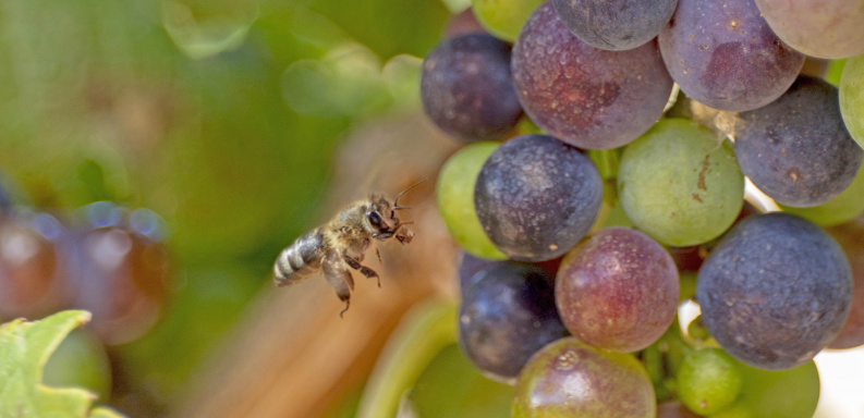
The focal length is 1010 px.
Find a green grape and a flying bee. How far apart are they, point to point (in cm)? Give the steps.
Green grape: at (680, 183), depth: about 7.9 cm
Flying bee: at (343, 245), depth: about 10.6 cm
Difference across the image: about 2.9 cm
Depth difference = 10.6 - 7.9 = 2.7 cm
Distance = sqrt(difference across the image^2 + depth difference^2) = sqrt(2.9^2 + 2.7^2) = 4.0 cm
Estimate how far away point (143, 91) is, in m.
0.130
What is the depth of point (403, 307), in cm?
12.1
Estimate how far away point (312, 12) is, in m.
0.129
